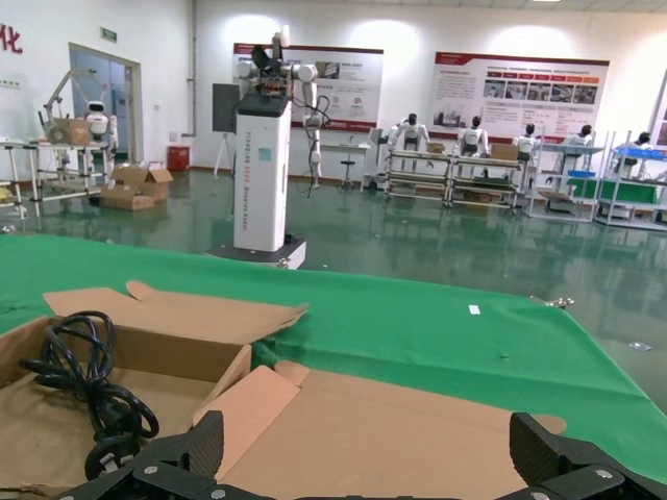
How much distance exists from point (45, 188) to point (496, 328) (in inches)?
206.75

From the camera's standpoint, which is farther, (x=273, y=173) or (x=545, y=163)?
(x=545, y=163)

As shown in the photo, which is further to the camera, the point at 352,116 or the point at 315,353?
the point at 352,116

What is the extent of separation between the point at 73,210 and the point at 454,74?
5550mm

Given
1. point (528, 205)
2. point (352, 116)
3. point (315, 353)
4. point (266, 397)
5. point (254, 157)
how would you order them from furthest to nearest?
point (352, 116)
point (528, 205)
point (254, 157)
point (315, 353)
point (266, 397)

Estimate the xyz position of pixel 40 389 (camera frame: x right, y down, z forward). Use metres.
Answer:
(-0.303, 0.140, 0.413)

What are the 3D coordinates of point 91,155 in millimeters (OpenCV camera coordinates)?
(-2963, -1172, 4902)

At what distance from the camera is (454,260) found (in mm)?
3713

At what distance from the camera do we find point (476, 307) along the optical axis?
2.328 ft

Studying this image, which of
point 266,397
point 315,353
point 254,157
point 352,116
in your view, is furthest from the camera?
point 352,116

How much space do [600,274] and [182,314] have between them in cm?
401.5

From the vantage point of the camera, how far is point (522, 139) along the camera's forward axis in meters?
6.092

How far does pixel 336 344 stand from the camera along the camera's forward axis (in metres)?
0.557

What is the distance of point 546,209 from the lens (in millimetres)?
6165

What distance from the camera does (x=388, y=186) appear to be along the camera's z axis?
6456 mm

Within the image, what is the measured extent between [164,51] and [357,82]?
3.089 meters

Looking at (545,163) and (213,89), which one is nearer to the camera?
(545,163)

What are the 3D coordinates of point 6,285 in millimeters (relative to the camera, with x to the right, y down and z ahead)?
(-527, 54, 647)

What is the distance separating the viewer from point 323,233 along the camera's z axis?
424.4cm

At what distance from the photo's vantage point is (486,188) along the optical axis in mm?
6208

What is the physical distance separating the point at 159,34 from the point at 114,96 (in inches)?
49.91

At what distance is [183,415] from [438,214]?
5.439 metres

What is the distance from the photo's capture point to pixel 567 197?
582.8cm
